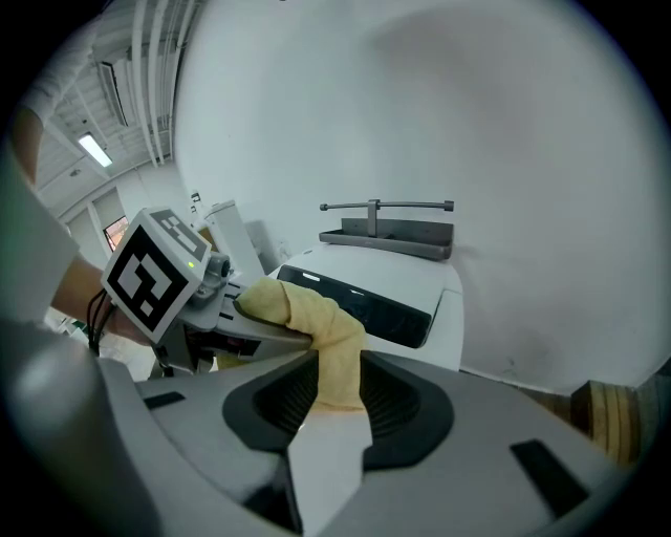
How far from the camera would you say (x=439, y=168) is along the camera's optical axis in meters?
0.24

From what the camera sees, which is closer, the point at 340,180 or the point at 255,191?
the point at 340,180

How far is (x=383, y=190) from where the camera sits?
1.093 feet

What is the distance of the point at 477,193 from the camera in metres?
0.22

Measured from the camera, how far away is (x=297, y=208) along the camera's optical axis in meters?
0.54

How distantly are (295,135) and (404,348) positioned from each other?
57.9 cm

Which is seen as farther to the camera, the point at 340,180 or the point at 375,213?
the point at 340,180

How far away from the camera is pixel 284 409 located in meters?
0.07

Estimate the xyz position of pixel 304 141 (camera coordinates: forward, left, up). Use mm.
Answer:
(378, 94, 375)

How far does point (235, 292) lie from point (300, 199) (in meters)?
0.45

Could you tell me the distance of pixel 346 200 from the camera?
1.335 feet

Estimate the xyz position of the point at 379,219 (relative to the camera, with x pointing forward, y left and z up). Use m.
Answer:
(0.371, -0.102, 0.125)

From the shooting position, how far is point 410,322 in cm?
16.5

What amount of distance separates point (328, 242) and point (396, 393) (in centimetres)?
34.2

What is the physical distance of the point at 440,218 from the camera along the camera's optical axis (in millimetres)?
285

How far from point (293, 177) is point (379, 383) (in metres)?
0.58

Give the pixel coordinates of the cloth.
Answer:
[327,347]

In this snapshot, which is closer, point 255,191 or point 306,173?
point 306,173
